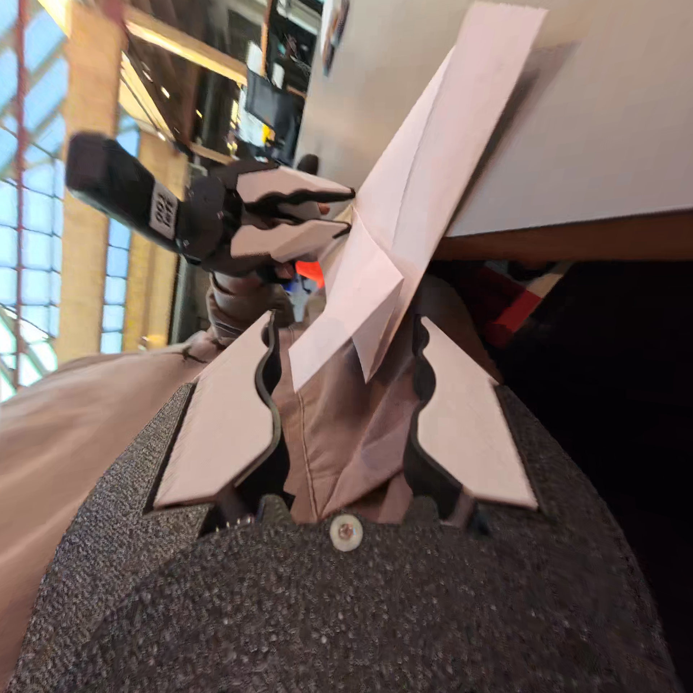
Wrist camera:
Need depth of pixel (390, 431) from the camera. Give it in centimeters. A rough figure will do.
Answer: 14
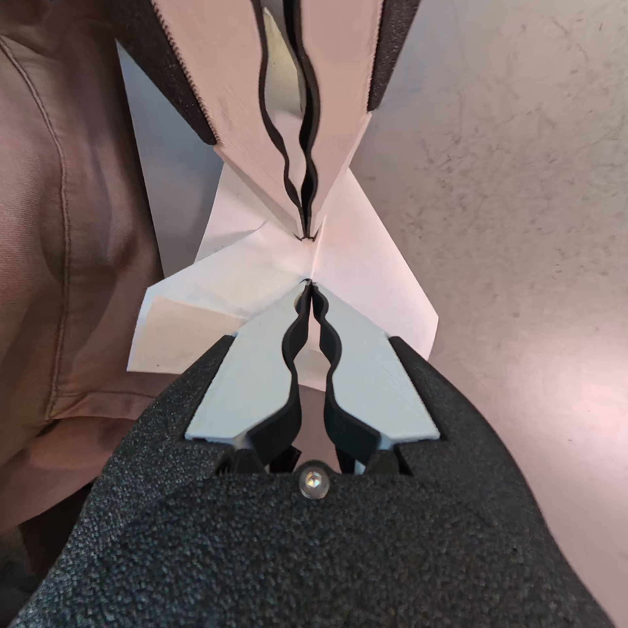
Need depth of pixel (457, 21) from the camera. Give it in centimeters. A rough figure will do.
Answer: 14
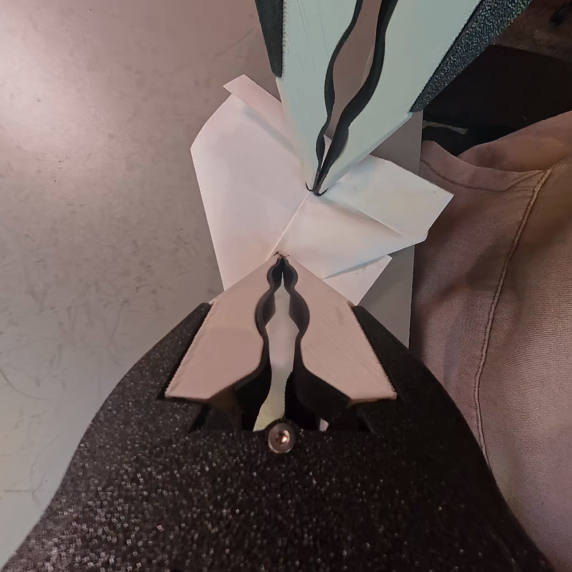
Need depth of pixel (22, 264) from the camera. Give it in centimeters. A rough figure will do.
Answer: 14
